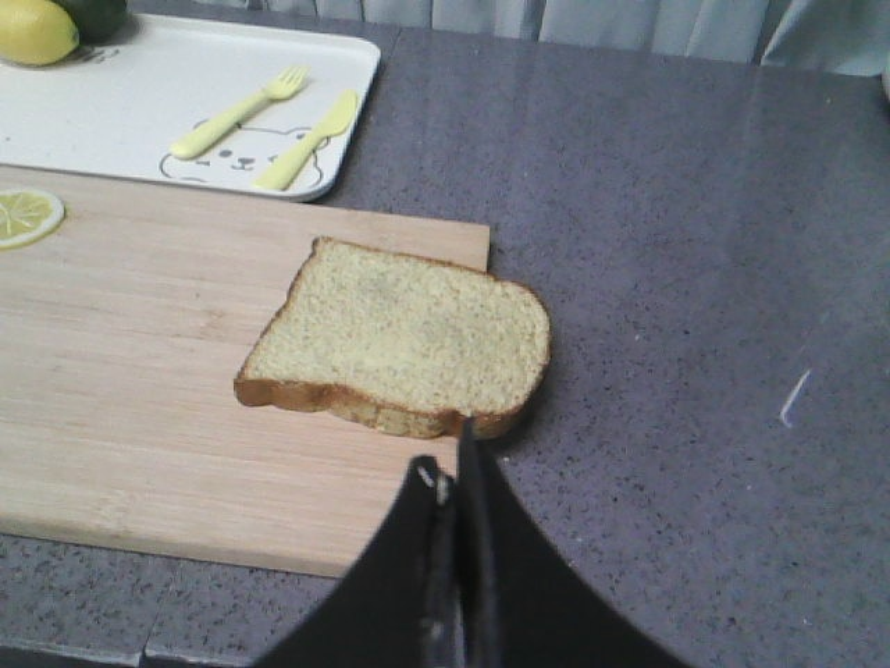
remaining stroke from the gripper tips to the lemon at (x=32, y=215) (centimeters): 31.1
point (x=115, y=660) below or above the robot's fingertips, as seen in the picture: below
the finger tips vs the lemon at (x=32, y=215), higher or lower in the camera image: lower
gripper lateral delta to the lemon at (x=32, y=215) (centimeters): left by 25.1
